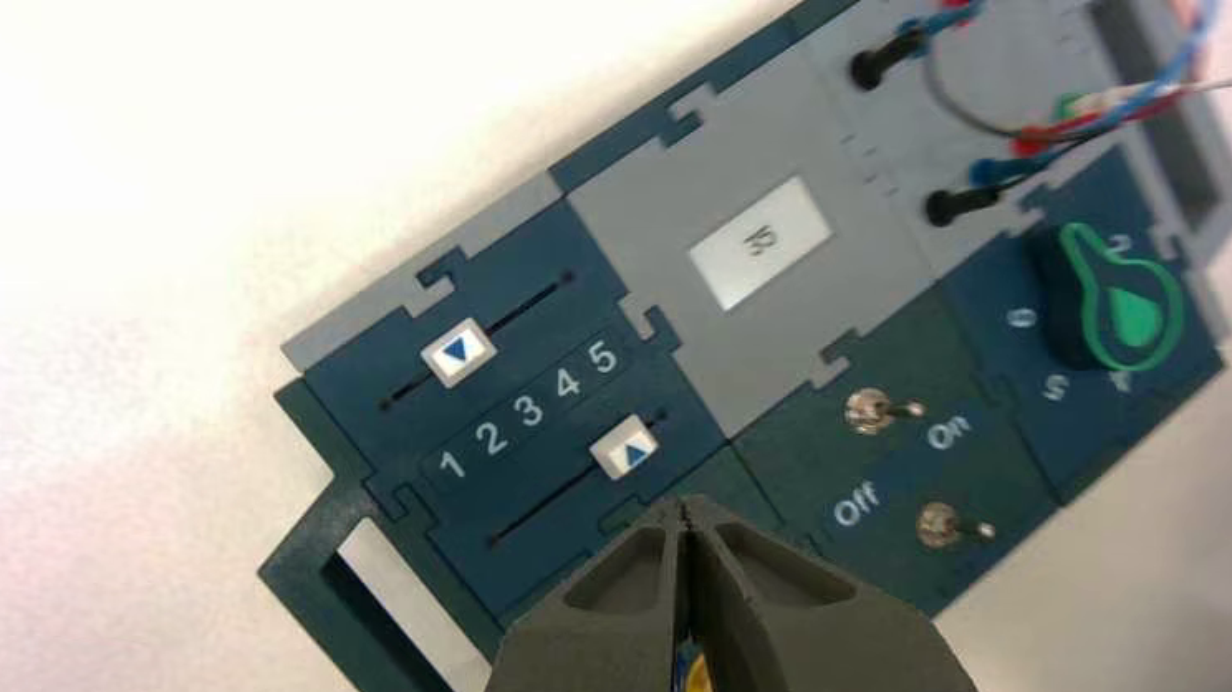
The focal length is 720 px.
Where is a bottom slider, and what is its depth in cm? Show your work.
Pixel: (625, 447)
Edge pixels: (600, 466), (648, 430)
Span in pixels = sqrt((648 - 600)**2 + (466 - 430)**2) = 60 px
Actual span ~ 2.0 cm
Distance from the camera = focal length * actual span / span in pixels = 720 * 2.0 / 60 = 24.0 cm
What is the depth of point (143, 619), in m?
0.294
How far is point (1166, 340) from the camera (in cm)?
26.9
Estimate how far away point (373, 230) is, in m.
0.303
